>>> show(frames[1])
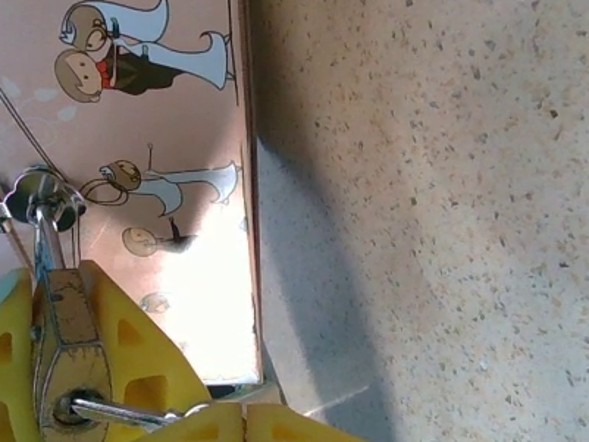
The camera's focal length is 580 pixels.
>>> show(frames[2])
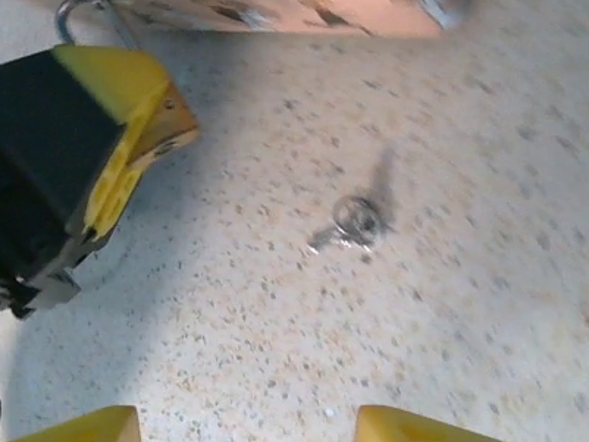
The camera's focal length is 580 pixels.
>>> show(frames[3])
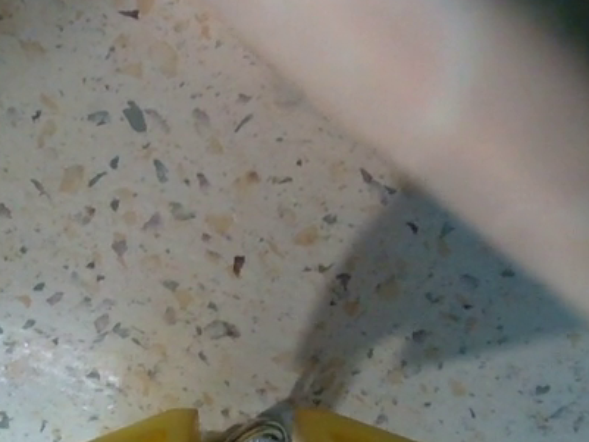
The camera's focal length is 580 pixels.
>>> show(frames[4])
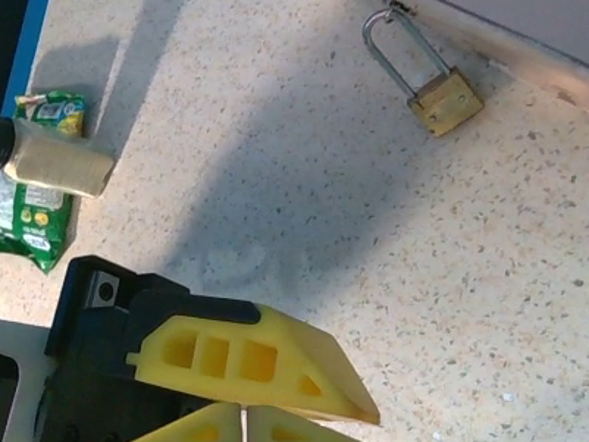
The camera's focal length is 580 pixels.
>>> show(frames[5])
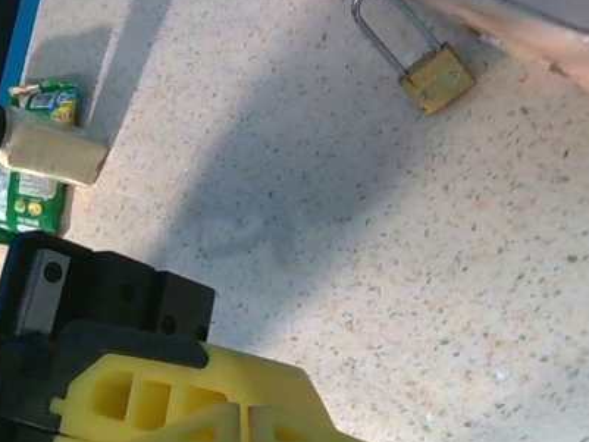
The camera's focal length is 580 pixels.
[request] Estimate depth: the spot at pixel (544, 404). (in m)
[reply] 0.265 metres.
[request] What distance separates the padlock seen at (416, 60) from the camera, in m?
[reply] 0.306 metres.
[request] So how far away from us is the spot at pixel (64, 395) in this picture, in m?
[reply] 0.128 metres.
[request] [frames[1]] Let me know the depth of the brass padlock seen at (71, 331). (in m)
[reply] 0.097 metres.
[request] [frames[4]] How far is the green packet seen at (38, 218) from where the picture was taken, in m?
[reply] 0.508 metres.
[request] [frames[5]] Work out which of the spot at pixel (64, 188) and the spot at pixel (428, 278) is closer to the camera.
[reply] The spot at pixel (428, 278).
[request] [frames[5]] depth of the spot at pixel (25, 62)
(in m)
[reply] 0.600 metres.
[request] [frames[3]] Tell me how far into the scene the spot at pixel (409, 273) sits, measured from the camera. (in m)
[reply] 0.098 metres.
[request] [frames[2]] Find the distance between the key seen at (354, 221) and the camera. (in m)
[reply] 0.226 metres.
